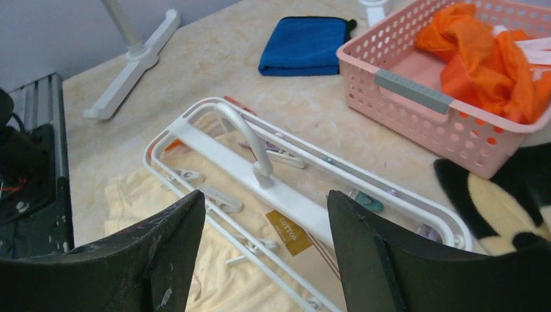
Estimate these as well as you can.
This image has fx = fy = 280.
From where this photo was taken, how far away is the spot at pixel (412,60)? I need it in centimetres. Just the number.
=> 42.4
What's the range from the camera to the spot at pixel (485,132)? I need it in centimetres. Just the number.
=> 24.3
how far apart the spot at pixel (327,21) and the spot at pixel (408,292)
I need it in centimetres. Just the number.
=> 53.7
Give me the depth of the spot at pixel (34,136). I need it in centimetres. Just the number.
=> 47.0
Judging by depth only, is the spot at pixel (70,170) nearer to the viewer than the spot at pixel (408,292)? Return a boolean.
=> False
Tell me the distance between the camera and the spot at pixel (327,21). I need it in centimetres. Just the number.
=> 51.6
